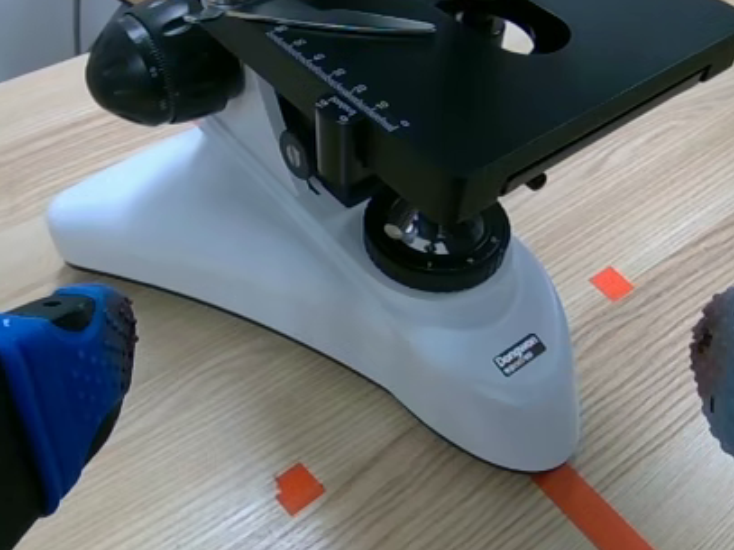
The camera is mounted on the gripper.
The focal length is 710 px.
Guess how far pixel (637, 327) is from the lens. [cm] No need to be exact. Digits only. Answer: 39
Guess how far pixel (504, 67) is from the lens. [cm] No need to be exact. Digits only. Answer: 22
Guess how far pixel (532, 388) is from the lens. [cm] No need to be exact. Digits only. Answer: 30
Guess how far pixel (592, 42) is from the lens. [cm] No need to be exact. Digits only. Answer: 23
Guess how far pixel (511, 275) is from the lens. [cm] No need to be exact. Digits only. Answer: 32
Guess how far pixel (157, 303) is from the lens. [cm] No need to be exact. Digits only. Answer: 39
